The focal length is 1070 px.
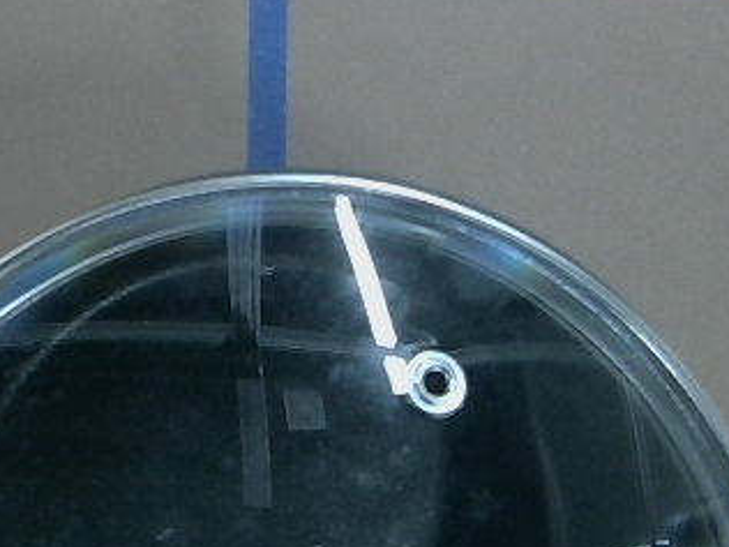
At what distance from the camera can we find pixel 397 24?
10.95 inches

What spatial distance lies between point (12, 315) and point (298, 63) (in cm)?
10.6

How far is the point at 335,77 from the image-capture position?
10.83 inches

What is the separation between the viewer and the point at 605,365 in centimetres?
22.2

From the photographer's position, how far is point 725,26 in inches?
11.52

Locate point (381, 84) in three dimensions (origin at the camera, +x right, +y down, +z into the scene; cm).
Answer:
(0.5, -4.9, 27.7)

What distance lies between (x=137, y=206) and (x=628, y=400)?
11.2 cm

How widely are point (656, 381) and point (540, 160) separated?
8.7 cm

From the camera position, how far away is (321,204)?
8.42 inches

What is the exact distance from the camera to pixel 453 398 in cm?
24.5

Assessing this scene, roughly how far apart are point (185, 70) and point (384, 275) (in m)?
0.081

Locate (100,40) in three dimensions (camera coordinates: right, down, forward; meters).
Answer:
(-0.067, -0.059, 0.266)

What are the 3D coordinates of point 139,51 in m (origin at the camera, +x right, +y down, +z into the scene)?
(-0.057, -0.057, 0.267)

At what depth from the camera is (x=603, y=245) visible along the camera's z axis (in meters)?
0.286

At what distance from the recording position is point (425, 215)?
0.213 meters

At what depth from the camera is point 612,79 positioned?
0.942ft
